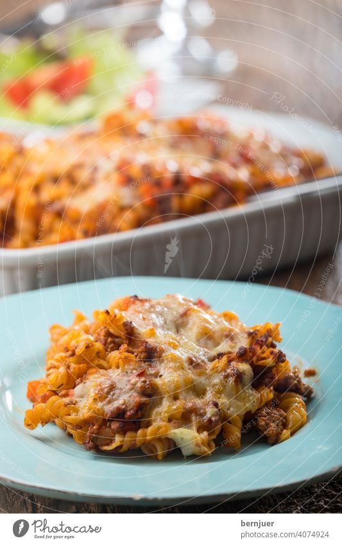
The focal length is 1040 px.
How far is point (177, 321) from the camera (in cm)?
63.3
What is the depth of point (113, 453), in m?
0.578
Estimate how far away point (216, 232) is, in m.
0.867
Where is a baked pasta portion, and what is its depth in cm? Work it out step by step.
Position in the image: (167, 379)
Opposite edges: (32, 381), (311, 389)
Size in pixels = sqrt((311 - 32)^2 + (389 - 381)^2) = 279 px
Actual size ≈ 16.0 cm
Depth = focal length * actual size / size in pixels = 1040 * 16.0 / 279 = 59.6 cm
